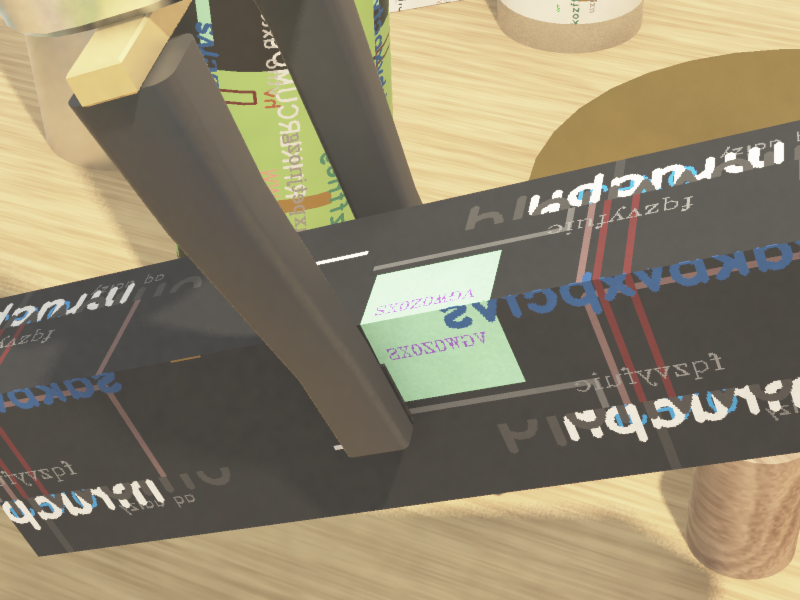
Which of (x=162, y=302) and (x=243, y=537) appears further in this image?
(x=243, y=537)

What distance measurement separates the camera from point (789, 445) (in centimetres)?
27.0

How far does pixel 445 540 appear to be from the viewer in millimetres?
439

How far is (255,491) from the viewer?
30.7 cm

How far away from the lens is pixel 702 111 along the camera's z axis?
0.60 metres

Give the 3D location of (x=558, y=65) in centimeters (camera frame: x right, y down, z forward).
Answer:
(7.2, -10.7, 66.4)

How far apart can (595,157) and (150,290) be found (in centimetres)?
29.6

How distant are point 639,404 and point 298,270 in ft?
0.23

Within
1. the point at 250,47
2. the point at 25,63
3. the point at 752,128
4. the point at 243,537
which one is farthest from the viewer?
the point at 25,63

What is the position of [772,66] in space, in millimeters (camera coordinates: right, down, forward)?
(158, -99, 620)

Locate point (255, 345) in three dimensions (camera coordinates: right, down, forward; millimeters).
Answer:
(-28, 9, 281)

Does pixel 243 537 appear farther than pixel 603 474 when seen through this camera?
Yes

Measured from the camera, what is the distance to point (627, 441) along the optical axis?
27.7cm

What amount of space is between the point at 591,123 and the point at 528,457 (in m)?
0.32

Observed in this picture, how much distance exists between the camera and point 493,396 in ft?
0.91

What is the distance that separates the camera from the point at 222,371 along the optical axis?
287 millimetres

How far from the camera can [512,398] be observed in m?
0.28

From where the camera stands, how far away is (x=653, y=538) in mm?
437

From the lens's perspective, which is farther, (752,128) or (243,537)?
(752,128)

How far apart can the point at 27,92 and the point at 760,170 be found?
46.6 cm

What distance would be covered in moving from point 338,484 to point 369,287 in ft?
0.15

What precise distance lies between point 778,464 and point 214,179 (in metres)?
0.22

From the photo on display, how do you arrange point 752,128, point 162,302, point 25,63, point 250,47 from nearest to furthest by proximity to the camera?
point 162,302 < point 250,47 < point 752,128 < point 25,63
